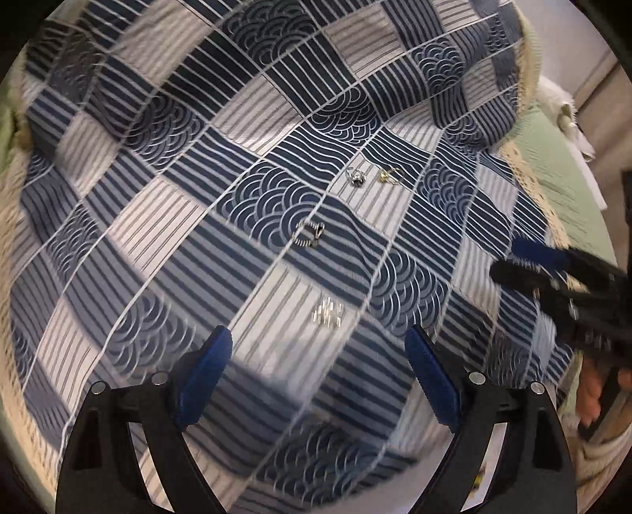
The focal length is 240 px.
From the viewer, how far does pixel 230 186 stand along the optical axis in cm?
19.6

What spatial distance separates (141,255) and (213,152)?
0.12 metres

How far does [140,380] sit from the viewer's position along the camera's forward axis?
124 millimetres

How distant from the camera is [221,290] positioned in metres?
0.16

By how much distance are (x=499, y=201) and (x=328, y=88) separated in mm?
262

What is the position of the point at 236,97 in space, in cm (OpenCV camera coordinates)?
(-7.8, -16.5, 19.3)

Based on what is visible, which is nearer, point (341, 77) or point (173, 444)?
point (173, 444)

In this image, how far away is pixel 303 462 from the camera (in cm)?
12.7

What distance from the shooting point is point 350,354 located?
0.16m

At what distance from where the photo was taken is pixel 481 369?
0.18m

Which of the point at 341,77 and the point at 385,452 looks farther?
the point at 341,77

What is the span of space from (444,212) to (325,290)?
0.16m

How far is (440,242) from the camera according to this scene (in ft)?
0.72

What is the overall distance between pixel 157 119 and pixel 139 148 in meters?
0.04

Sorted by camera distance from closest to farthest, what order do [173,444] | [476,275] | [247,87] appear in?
1. [173,444]
2. [247,87]
3. [476,275]

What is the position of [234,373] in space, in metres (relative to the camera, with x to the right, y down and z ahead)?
(-0.054, 0.073, 0.144)

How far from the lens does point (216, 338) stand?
9.7 centimetres
